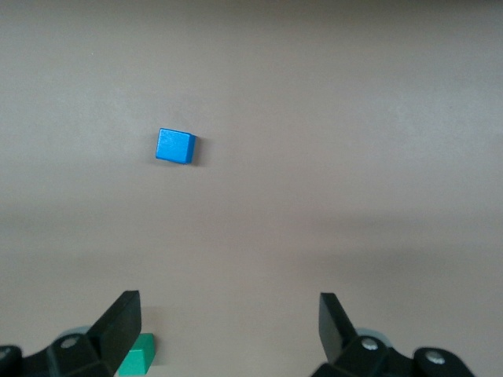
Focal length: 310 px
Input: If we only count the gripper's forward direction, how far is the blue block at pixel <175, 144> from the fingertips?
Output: about 0.331 m
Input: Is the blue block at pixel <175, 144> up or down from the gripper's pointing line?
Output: up
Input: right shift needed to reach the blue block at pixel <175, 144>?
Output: no
